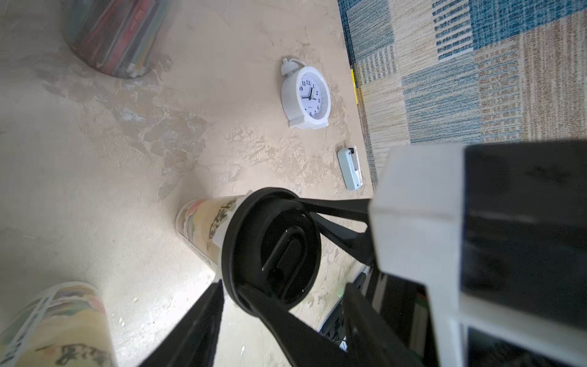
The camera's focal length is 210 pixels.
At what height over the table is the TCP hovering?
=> ~21.7 cm
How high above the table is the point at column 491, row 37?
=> ~26.1 cm
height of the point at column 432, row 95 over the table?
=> ~15.2 cm
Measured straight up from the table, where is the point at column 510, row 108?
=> ~27.9 cm
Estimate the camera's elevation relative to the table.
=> ~29.1 cm
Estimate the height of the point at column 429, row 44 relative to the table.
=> ~16.1 cm
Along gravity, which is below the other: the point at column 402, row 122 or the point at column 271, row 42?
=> The point at column 271, row 42
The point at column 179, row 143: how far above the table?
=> ~0.0 cm
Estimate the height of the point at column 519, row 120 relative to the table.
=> ~29.0 cm
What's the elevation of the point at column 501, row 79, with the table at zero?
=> ~26.9 cm
